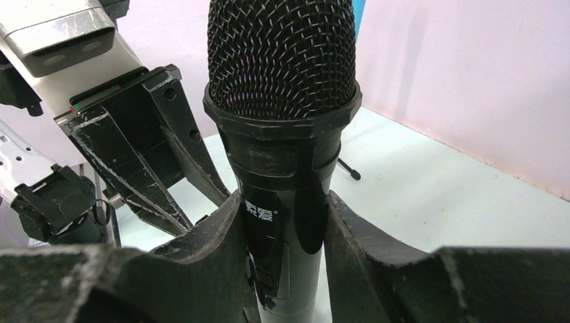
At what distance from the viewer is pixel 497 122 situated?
0.594 m

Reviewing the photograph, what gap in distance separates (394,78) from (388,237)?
2.548ft

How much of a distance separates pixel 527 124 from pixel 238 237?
26.25 inches

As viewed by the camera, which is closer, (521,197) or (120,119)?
(120,119)

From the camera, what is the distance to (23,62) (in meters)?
0.129

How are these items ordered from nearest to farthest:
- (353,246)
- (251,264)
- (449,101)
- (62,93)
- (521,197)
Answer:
(353,246), (251,264), (62,93), (521,197), (449,101)

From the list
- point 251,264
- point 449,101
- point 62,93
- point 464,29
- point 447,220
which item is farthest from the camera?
point 449,101

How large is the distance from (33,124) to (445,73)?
916mm

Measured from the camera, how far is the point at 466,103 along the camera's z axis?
635 millimetres

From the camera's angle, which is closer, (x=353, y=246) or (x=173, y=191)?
(x=353, y=246)

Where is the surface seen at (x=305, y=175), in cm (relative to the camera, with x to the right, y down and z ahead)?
(0.6, 0.4, 9.3)

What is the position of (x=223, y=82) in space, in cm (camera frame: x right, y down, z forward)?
(-1.8, -2.3, 8.3)

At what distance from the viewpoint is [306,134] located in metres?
0.080

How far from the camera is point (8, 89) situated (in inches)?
8.99

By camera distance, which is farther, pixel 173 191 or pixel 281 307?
pixel 173 191

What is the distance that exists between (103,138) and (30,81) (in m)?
0.050

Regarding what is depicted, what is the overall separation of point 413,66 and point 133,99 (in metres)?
0.704

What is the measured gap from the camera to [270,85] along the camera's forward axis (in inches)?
3.03

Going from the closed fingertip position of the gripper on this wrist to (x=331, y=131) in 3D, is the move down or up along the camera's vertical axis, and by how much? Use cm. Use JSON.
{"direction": "up", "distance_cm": 2.6}

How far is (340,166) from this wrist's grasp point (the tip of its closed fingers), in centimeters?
50.2

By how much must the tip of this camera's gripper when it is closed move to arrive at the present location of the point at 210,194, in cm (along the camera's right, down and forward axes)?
(-5.6, 0.6, 6.2)

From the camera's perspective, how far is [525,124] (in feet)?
1.814

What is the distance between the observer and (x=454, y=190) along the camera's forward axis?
21.84 inches

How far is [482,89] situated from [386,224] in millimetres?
365

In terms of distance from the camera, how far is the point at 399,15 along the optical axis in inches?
27.61

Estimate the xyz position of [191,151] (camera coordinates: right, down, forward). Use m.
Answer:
(-0.065, -0.008, 0.197)

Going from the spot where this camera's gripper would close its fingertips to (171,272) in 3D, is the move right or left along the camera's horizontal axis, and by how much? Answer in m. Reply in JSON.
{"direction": "left", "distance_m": 0.018}
